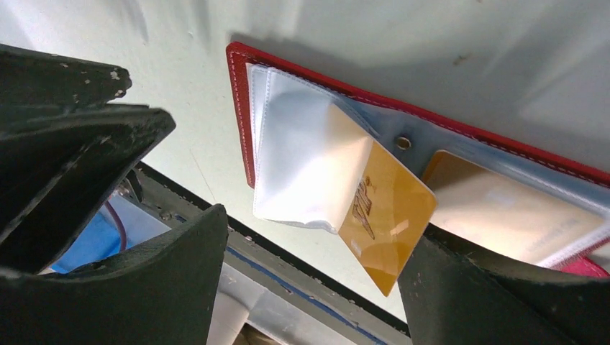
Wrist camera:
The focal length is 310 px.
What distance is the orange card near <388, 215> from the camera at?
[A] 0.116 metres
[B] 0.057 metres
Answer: [A]
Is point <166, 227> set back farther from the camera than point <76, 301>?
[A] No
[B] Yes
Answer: [B]
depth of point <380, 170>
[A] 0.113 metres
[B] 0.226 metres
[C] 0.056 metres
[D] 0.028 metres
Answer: [A]
